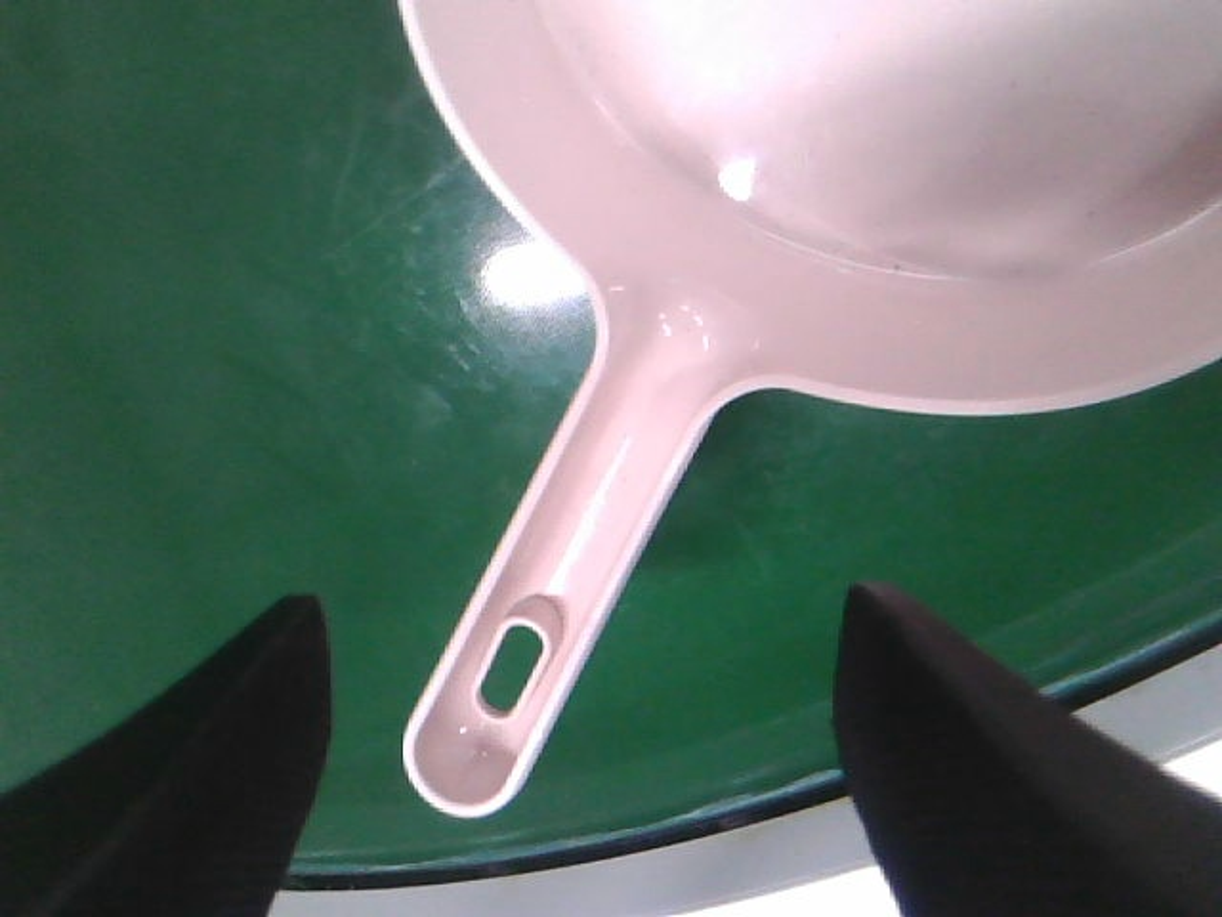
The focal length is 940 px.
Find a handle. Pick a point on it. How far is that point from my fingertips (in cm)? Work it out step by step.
Where the fingertips would meet: pixel (587, 650), depth ≈ 12.0 cm
Handle: pixel (652, 392), depth ≈ 20.6 cm
Ahead = object depth - fingertip depth = 20.6 - 12.0 = 8.6 cm
Right of the fingertips ≈ 1.4 cm
Down from the fingertips ≈ -3.5 cm
Distance = √(ahead² + right² + down²) = √(8.6² + 1.4² + (-3.5)²) = 9.4 cm
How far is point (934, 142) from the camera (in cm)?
23.0
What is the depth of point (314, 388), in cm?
32.0
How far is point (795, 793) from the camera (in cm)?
30.8
